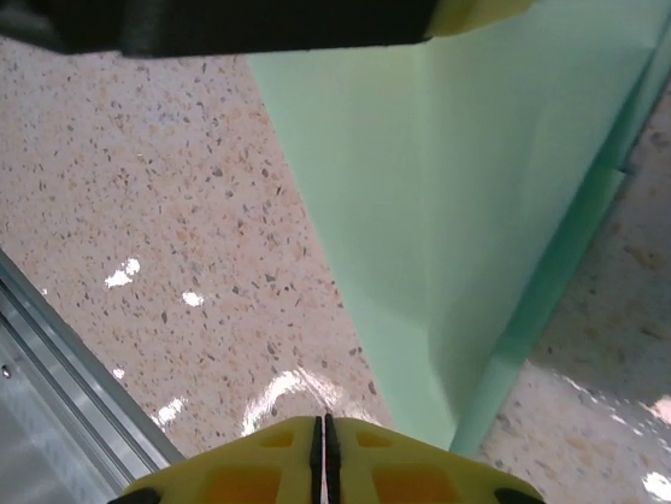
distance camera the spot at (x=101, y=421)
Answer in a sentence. Relative to the camera, the spot at (x=101, y=421) sits at a depth of 10.0 inches.
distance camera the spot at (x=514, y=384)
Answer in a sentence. Relative to the camera, the spot at (x=514, y=384) sits at a depth of 4.4 inches.
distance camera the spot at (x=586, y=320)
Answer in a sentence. Relative to the camera, the spot at (x=586, y=320) sits at a depth of 3.9 inches.
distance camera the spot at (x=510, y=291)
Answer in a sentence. Relative to the camera, the spot at (x=510, y=291) sits at a depth of 4.2 inches.
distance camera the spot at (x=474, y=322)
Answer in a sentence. Relative to the camera, the spot at (x=474, y=322) sits at a depth of 4.4 inches.
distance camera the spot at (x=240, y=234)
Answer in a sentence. Relative to the camera, the spot at (x=240, y=234) sits at a depth of 6.0 inches.
